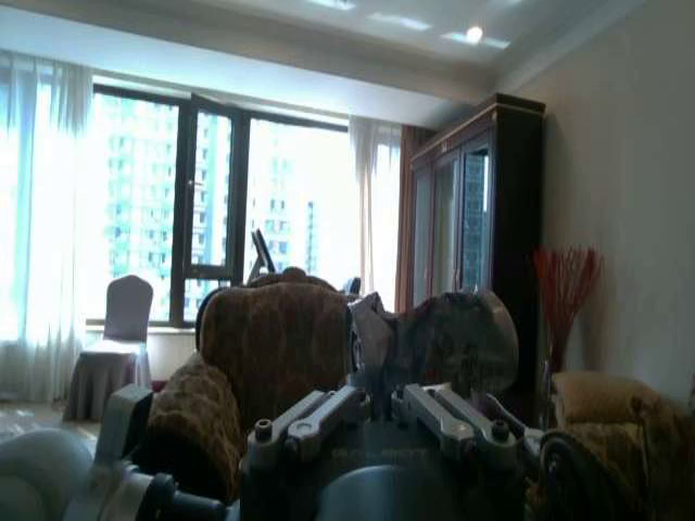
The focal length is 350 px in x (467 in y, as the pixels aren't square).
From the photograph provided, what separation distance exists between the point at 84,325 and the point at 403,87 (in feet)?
11.210

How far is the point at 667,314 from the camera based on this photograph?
181.0 cm

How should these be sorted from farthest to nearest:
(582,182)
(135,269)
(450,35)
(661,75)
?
(135,269) → (450,35) → (582,182) → (661,75)

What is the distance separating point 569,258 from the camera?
2311mm

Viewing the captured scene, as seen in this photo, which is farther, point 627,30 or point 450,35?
point 450,35

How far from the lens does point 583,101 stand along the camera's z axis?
2346 millimetres

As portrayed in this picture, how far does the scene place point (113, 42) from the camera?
287.3 centimetres

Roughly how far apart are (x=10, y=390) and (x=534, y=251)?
460.2cm

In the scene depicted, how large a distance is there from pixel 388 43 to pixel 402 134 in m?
1.146

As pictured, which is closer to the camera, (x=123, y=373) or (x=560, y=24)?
(x=560, y=24)

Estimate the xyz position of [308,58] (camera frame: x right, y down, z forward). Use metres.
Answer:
(-0.358, -1.326, 3.004)

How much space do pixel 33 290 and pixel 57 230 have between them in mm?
458

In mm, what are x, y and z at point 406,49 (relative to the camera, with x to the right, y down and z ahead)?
(490, -1426, 3099)

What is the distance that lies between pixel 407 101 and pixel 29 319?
151.66 inches

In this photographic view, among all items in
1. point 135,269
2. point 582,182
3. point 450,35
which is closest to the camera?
point 582,182

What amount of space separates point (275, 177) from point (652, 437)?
3664 mm

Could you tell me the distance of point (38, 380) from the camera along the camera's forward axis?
326.2cm

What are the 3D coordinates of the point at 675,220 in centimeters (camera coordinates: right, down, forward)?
(166.2, -17.0, 179.2)

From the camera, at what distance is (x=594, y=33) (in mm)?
2283

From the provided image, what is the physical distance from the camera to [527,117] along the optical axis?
8.542ft

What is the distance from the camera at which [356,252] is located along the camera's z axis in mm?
4084

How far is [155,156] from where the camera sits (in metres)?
3.726

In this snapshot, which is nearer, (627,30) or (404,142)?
(627,30)
